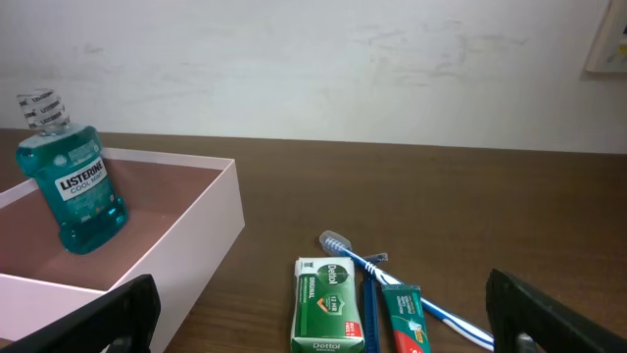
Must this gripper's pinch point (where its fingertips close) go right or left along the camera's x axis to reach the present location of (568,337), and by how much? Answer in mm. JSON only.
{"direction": "right", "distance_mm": 49}

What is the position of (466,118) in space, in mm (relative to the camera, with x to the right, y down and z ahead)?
(284, -104, 577)

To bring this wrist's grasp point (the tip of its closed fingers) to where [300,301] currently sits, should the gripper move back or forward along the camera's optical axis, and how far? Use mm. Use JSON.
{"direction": "forward", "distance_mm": 166}

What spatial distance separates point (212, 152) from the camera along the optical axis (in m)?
0.597

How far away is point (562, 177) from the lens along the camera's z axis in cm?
49.5

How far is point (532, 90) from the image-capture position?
0.539 meters

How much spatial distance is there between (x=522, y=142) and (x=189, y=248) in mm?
599

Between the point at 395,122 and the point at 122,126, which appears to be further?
the point at 122,126

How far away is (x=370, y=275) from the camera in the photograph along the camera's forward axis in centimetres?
31.0

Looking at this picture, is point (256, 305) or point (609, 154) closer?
point (256, 305)

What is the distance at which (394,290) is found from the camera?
0.286m

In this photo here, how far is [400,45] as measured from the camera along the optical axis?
21.03 inches

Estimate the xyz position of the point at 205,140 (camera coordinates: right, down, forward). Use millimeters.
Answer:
(-214, -70, 645)

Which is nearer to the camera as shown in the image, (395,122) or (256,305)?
(256,305)

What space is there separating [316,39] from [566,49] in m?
0.403

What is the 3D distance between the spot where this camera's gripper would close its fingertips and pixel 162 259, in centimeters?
18.1

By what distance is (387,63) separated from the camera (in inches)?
21.68

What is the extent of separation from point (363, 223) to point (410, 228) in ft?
0.188

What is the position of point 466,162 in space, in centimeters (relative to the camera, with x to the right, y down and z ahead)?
(26.9, -2.2, 54.6)

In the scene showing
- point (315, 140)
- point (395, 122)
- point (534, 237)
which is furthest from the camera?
point (315, 140)

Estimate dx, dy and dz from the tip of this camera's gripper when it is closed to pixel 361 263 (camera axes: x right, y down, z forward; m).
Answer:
(0.051, 0.052, 0.220)

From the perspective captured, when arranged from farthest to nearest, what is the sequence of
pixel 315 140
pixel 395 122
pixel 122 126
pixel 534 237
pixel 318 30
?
1. pixel 122 126
2. pixel 315 140
3. pixel 395 122
4. pixel 318 30
5. pixel 534 237

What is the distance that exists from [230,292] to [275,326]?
60 millimetres

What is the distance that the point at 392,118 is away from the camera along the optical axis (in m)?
0.595

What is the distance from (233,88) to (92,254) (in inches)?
14.71

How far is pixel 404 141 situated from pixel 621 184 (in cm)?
33.0

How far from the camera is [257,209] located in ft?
1.420
